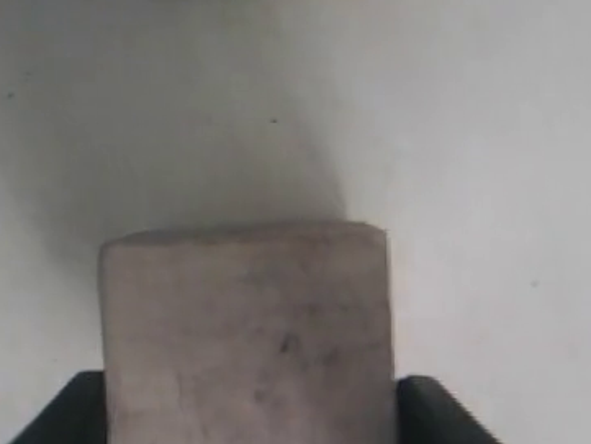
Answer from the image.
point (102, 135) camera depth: 0.142 m
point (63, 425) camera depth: 0.093 m
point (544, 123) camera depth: 0.148 m
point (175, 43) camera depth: 0.143 m
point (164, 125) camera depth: 0.143 m
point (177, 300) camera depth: 0.094 m
